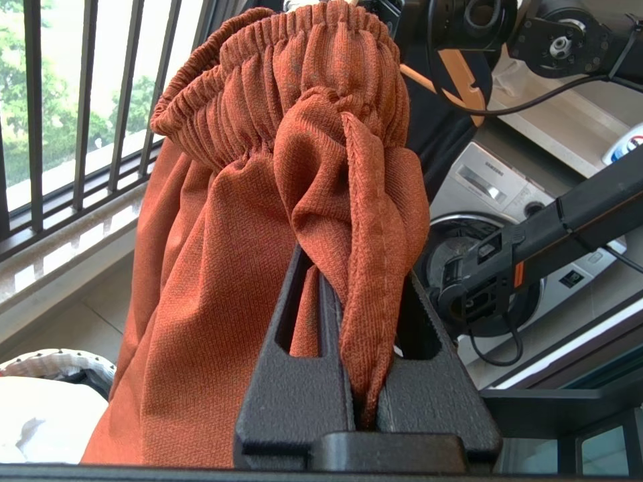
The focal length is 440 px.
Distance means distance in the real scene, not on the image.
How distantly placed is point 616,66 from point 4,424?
978mm

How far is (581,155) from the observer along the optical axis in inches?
46.49

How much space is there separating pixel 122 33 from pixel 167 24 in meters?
0.187

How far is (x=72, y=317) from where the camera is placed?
4.228ft

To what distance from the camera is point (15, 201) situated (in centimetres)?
105.2

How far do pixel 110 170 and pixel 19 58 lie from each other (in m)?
0.442

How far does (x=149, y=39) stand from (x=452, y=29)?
43.08 inches

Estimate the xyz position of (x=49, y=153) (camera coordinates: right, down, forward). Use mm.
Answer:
(-694, -222, 1075)

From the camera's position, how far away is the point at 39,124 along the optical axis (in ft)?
3.041

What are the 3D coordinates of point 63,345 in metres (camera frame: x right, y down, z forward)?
(-0.757, 0.306, 1.229)

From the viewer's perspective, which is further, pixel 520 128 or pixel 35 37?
pixel 520 128

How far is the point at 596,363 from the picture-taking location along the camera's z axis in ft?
4.258

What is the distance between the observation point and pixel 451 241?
4.302 feet

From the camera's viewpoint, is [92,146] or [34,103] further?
[92,146]

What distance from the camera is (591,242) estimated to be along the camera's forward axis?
0.497 metres

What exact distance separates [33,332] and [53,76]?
0.721 metres

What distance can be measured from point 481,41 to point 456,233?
95.5 cm

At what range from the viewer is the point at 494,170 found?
115.8 cm

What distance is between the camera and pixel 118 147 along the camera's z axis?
49.26 inches

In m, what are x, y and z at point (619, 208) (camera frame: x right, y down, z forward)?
(0.312, -0.034, 0.463)

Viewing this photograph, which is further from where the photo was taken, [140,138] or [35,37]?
[140,138]
